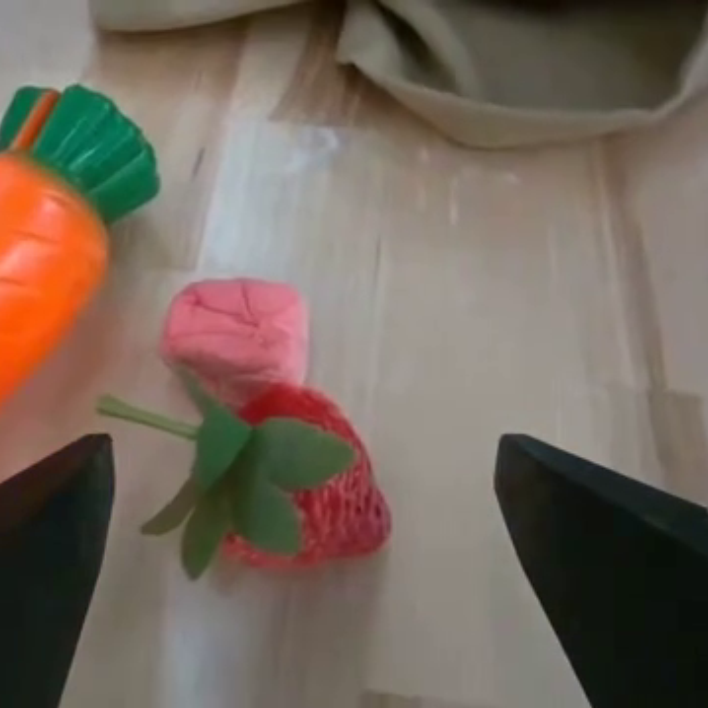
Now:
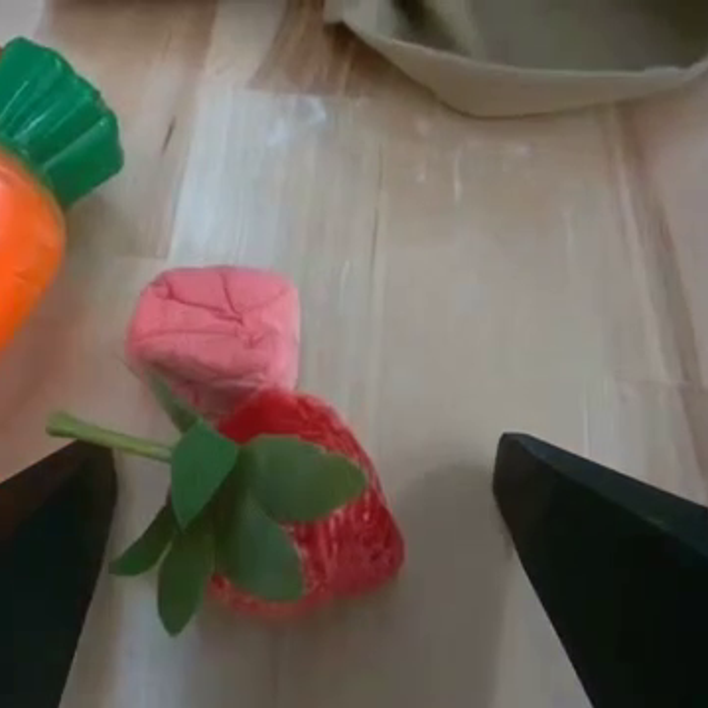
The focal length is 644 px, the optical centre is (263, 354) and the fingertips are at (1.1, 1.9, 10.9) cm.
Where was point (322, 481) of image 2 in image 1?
[319, 457]
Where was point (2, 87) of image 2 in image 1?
[60, 127]
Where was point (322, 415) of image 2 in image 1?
[323, 405]
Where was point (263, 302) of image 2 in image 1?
[277, 310]
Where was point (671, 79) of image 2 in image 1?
[642, 119]
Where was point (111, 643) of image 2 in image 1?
[138, 589]
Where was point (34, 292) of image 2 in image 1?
[82, 298]
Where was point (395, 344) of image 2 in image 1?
[393, 348]
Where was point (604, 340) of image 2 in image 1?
[580, 349]
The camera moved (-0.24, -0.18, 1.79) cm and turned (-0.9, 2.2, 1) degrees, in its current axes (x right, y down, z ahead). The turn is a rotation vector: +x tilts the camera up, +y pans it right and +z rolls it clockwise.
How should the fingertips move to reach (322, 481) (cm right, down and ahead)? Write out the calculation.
Match in image 1: (319, 457)
Lens distortion: small
Without the rotation = (319, 457) rotated by (0.9, -2.2, -1) degrees = (296, 446)
Parallax in y = 446 − 481 = -35 px
Pixels from centre = 446 − 354 = 92 px
Depth = (focal length × move down − pixels from centre × move ahead) / parallax = (644 × (-0.18) − 92 × 1.79) / (-35) = (-115.92 − 164.68) / (-35) = -280.6 / (-35) = 8.0 cm
Right of the camera = (x − centre x) × depth / focal length = (322 − 263) × 8.0 / 644 = 0.7 cm
Down from the camera = (y − centre y) × depth / focal length = (481 − 354) × 8.0 / 644 = 1.6 cm
Offset = (right, down, depth) − fingertips = (0.7, 1.6, 8.0) − (1.1, 1.9, 10.9) = (-0.4, -0.3, -2.9) cm
Between the fingers? maybe
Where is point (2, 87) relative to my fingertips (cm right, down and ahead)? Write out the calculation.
Match in image 1: (60, 127)
Lens distortion: small
Without the rotation = (60, 127) rotated by (0.9, -2.2, -1) degrees = (27, 116)
Parallax in y = 116 − 87 = 29 px
Pixels from centre = 116 − 354 = -238 px
Depth = (focal length × move down − pixels from centre × move ahead) / parallax = (644 × (-0.18) − (-238) × 1.79) / 29 = (-115.92 − (-426.02)) / 29 = 310.1 / 29 = 10.7 cm
Right of the camera = (x − centre x) × depth / focal length = (2 − 263) × 10.7 / 644 = -4.3 cm
Down from the camera = (y − centre y) × depth / focal length = (87 − 354) × 10.7 / 644 = -4.4 cm
Offset = (right, down, depth) − fingertips = (-4.3, -4.4, 10.7) − (1.1, 1.9, 10.9) = (-5.4, -6.3, -0.2) cm
Between the fingers? no
